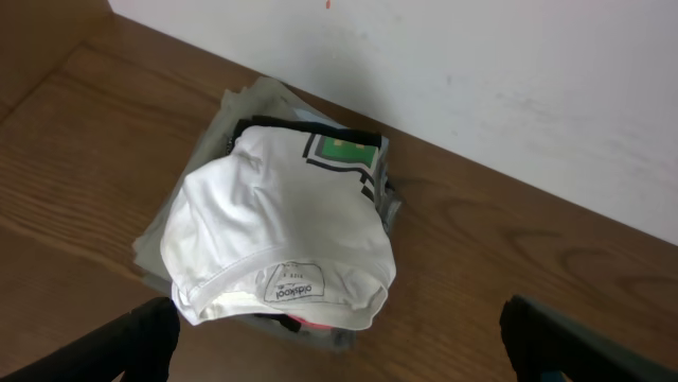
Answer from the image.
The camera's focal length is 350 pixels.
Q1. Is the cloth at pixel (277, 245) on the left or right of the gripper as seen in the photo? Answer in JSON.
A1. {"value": "left"}

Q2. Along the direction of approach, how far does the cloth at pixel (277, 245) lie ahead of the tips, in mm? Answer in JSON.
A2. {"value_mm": 204}

